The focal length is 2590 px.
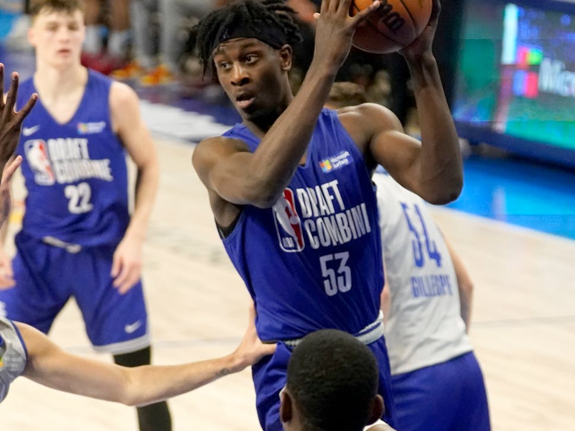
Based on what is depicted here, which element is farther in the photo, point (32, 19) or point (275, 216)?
point (32, 19)

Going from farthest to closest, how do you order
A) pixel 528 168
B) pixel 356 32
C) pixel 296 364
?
pixel 528 168
pixel 356 32
pixel 296 364

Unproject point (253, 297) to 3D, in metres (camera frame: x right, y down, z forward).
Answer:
(-0.10, 0.23, 7.40)

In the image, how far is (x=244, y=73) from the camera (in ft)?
23.2

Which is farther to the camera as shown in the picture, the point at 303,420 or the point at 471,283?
the point at 471,283

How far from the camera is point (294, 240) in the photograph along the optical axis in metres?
7.13

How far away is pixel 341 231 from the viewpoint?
7167mm

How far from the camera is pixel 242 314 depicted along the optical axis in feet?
48.3

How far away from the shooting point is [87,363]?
25.2 ft

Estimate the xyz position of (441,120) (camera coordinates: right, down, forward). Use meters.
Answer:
(0.40, -0.25, 6.77)

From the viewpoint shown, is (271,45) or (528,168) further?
(528,168)

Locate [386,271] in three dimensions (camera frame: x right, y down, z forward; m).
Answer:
(0.32, 0.18, 8.32)

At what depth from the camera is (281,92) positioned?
721 cm

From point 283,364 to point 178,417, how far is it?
4.96 metres

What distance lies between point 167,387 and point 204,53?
38.4 inches

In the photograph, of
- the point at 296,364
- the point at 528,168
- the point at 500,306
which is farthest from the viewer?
the point at 528,168

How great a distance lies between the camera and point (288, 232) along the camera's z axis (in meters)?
7.13

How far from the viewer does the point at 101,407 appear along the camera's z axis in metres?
12.4

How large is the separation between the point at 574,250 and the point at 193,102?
8.93m

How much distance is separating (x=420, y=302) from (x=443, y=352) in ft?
0.68

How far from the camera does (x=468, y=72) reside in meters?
22.0

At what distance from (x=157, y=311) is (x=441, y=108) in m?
8.19

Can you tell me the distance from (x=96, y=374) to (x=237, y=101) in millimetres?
1011
